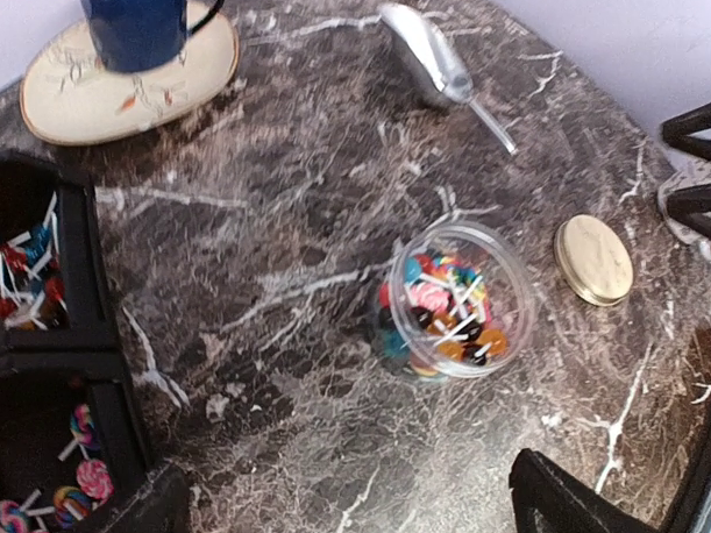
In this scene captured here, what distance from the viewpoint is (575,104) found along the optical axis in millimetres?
422

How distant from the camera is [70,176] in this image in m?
0.195

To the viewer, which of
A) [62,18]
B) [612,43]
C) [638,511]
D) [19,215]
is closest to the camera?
[19,215]

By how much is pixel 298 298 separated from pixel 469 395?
0.411 feet

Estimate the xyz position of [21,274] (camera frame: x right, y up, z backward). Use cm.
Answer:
(-21.4, -0.4, -19.4)

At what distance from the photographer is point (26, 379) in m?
0.134

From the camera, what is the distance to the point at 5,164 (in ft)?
0.523

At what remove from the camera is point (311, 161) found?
0.290 meters

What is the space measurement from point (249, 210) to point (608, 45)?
1.923 ft

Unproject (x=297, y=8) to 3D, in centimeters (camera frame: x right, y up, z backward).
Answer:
(-6.2, 28.6, -37.8)

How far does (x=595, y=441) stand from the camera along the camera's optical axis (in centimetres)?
24.5

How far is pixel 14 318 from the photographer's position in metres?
0.183

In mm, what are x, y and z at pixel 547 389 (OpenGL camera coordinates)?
(138, -87, -255)

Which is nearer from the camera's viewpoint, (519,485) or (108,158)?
(519,485)

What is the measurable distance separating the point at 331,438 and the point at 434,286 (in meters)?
0.106

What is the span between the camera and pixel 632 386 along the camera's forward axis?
0.272 metres

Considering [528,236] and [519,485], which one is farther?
[528,236]

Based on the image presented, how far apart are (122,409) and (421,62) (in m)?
0.322

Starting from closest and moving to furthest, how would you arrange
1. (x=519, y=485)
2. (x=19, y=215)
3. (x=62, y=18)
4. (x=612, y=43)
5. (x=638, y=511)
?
(x=519, y=485) → (x=19, y=215) → (x=638, y=511) → (x=62, y=18) → (x=612, y=43)

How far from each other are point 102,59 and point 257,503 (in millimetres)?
353

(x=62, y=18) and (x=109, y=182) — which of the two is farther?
(x=62, y=18)

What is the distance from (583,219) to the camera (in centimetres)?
31.6

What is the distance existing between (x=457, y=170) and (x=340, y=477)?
0.247m
